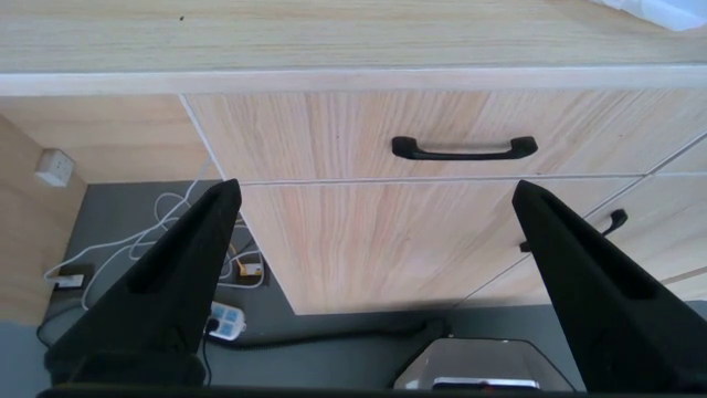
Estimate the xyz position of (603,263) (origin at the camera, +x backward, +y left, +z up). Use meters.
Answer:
(-0.095, -0.065, -0.015)

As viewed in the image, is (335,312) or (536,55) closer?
(536,55)

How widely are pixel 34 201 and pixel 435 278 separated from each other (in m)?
0.958

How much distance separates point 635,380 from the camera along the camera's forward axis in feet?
0.254

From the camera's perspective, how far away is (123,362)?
6.8 cm

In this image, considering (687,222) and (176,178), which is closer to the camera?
(687,222)

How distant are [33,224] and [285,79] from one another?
3.235ft

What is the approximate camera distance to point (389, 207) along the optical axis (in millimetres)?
405

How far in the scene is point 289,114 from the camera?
26.4cm

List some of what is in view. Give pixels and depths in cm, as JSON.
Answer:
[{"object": "black handle", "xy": [464, 156], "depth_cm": 29.6}]

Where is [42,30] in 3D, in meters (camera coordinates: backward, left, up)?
(-0.239, 0.203, 0.114)

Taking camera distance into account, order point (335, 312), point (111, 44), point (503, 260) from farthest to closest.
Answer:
1. point (335, 312)
2. point (503, 260)
3. point (111, 44)

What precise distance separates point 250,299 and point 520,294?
2.181ft

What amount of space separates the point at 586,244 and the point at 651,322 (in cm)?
2.9

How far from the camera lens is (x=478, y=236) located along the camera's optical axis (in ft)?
1.646

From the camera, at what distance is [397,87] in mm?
244

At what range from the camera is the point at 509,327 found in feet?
3.122

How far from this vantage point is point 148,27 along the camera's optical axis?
0.242 meters
